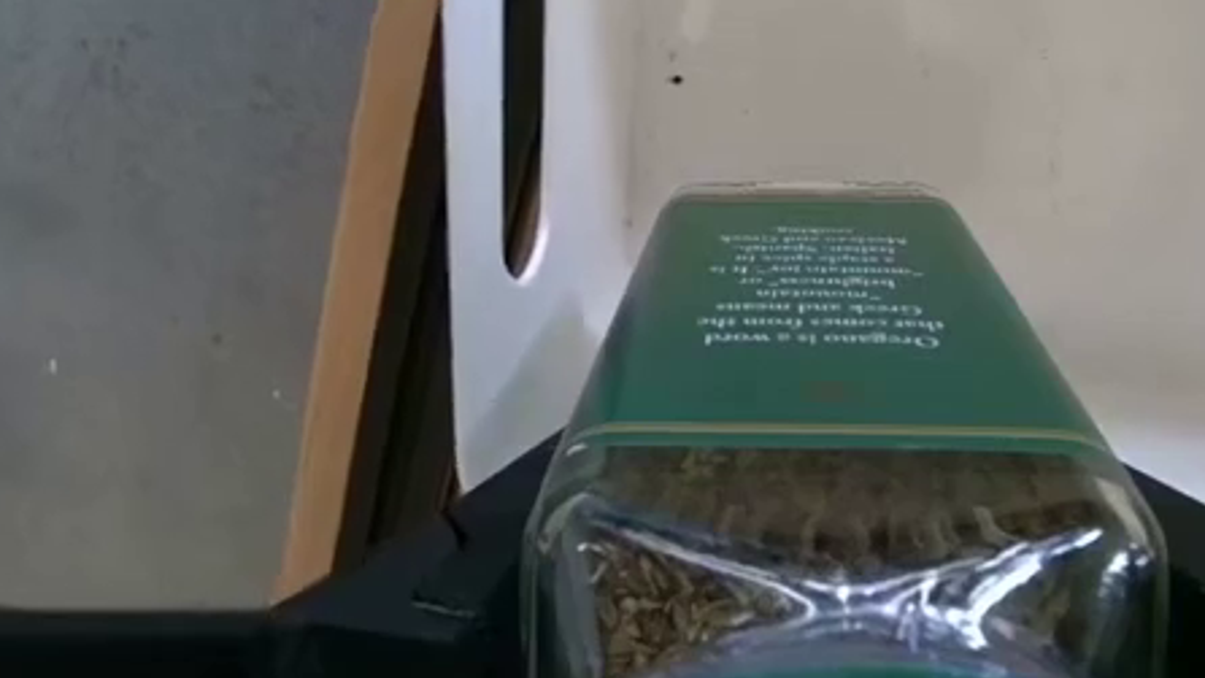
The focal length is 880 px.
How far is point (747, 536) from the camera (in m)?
0.06
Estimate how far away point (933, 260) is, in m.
0.11
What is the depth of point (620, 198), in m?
0.17
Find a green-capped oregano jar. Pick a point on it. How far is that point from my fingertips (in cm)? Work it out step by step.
Where the fingertips would meet: at (802, 446), depth ≈ 11.0 cm
Green-capped oregano jar: at (833, 484), depth ≈ 6.6 cm
Ahead = object depth - fingertip depth = 6.6 - 11.0 = -4.4 cm
Right of the fingertips ≈ -0.2 cm
Down from the fingertips ≈ -0.5 cm
Total distance = √(ahead² + right² + down²) = √((-4.4)² + (-0.2)² + (-0.5)²) = 4.4 cm
